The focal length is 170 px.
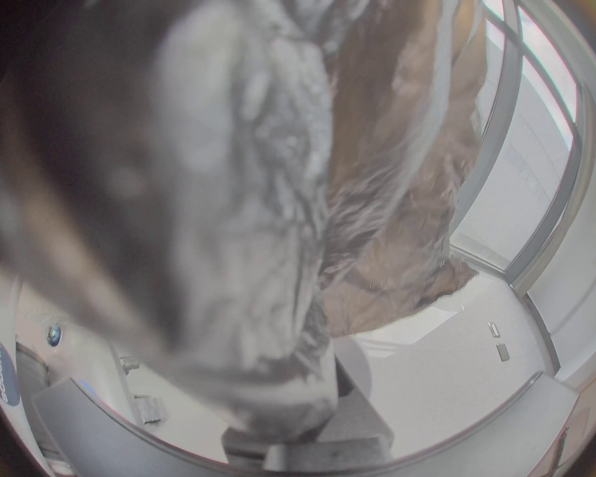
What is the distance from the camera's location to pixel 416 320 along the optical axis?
1.974 feet

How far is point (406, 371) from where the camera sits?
1.388 feet

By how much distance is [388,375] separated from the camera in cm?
41.1

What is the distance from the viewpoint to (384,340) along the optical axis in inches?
20.35

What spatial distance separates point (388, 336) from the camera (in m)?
0.53

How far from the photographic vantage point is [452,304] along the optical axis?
27.99 inches

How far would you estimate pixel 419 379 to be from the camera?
0.39m

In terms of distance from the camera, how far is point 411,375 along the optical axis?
40.8 cm
